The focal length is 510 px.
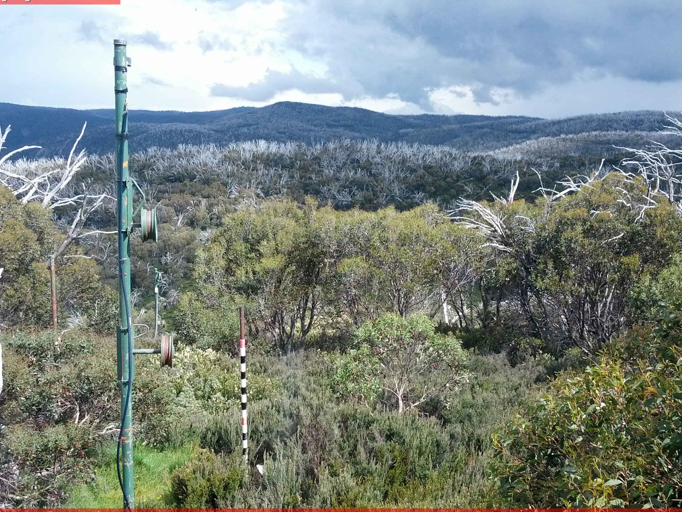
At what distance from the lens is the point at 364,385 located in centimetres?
884

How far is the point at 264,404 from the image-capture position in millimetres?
9273

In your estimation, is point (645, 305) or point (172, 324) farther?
point (172, 324)

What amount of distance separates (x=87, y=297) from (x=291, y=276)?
24.2ft

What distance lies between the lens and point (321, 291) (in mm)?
14601

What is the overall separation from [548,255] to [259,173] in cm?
4459

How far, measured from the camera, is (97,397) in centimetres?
775

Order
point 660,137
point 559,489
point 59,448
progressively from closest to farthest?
point 559,489 → point 59,448 → point 660,137

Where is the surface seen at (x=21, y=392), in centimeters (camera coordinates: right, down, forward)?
(-475, 202, 759)

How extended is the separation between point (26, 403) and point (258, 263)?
7.65 meters

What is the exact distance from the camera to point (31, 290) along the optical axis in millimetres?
14343

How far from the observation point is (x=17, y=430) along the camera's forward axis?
669 centimetres

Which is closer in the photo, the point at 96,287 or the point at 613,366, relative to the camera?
the point at 613,366

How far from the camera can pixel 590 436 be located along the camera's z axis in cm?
331

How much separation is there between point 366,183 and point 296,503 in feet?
156

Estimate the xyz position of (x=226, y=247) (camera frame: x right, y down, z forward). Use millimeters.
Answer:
(-3407, -261, 15317)

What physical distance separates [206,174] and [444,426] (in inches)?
1976

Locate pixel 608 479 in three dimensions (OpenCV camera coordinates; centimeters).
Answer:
(145, 121, 282)

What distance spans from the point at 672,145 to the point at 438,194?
3579 centimetres

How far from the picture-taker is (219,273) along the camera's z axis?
1513cm

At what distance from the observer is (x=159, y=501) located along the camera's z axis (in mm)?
6454

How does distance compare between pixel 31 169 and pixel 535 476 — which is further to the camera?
pixel 31 169

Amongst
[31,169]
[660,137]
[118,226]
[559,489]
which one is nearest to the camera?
[559,489]
